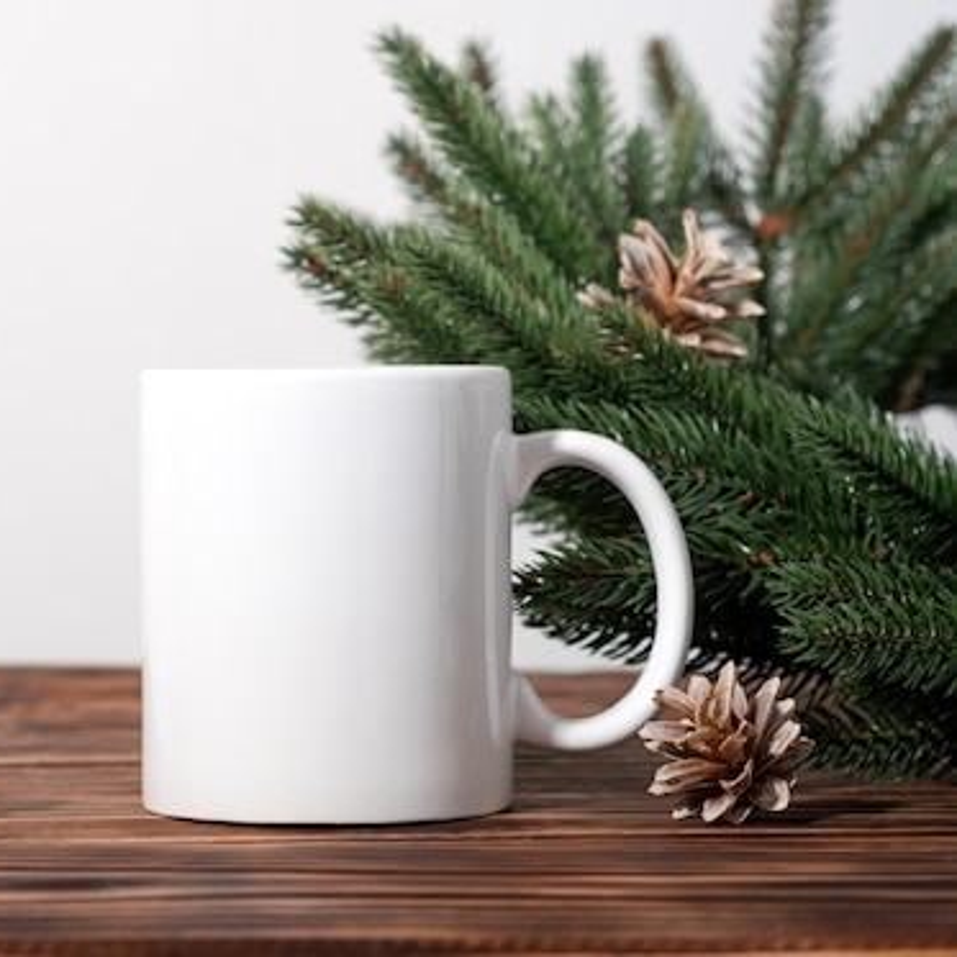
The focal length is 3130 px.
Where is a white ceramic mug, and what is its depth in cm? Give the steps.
Position in the image: (357, 593)
Opposite edges: (142, 609), (686, 563)
Apparent size = √((686 - 142)² + (609 - 563)²) = 546 px
Physical size ≈ 12.1 cm
Distance from the camera = focal length · physical size / apparent size = 3130 · 12.1 / 546 = 69.4 cm
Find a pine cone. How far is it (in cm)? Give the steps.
Position in the image: (683, 286)
Opposite edges: (617, 250), (755, 316)
Apparent size = √((755 - 617)² + (316 - 250)²) = 153 px
Physical size ≈ 3.8 cm
Distance from the camera = focal length · physical size / apparent size = 3130 · 3.8 / 153 = 77.7 cm
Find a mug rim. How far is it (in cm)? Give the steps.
Position in the image: (334, 373)
Opposite edges: (142, 373), (509, 370)
Apparent size = √((509 - 142)² + (373 - 370)²) = 367 px
Physical size ≈ 8.0 cm
Distance from the camera = focal length · physical size / apparent size = 3130 · 8.0 / 367 = 68.2 cm
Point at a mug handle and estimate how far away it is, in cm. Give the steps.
Position in the image: (665, 573)
Opposite edges: (609, 440), (617, 740)
Apparent size = √((617 - 609)² + (740 - 440)²) = 300 px
Physical size ≈ 6.9 cm
Distance from the camera = focal length · physical size / apparent size = 3130 · 6.9 / 300 = 72.0 cm
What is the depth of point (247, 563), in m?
0.691
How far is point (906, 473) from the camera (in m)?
0.717
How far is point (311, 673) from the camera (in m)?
0.687
